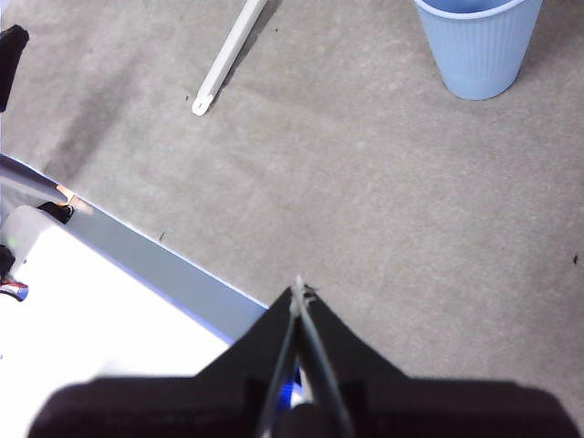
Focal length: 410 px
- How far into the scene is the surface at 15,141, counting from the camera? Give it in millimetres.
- Approx. 549 millimetres
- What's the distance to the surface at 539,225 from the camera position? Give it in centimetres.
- Approx. 28.4 centimetres
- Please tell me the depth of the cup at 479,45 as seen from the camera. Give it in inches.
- Approx. 10.1 inches
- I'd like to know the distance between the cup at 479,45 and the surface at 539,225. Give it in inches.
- Approx. 5.0 inches
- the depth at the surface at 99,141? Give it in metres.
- Approx. 0.484 metres
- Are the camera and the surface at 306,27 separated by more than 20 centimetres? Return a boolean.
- True
